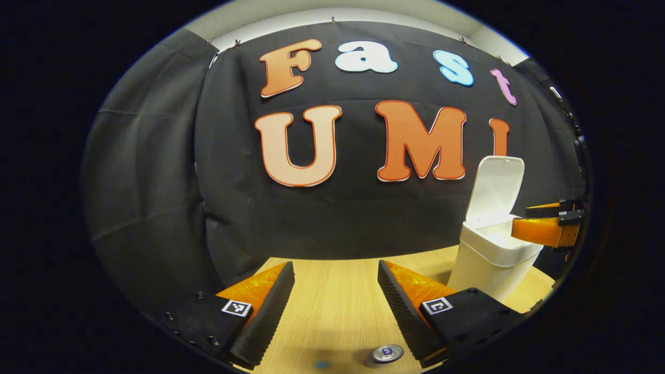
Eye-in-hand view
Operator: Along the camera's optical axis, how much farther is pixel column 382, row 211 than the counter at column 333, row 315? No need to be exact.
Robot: 248 mm
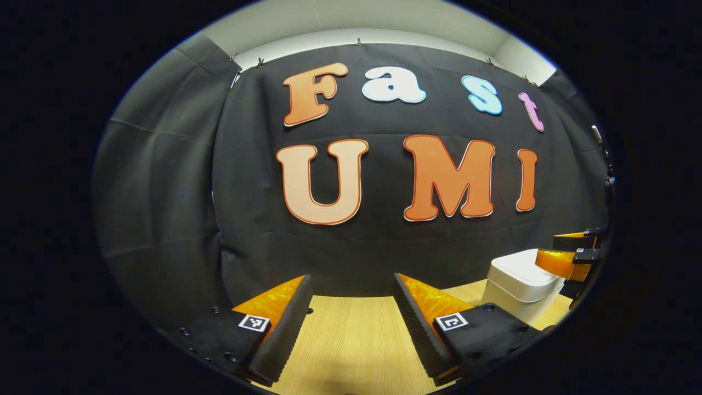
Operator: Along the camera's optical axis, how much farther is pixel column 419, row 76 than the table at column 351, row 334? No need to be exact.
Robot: 75 mm
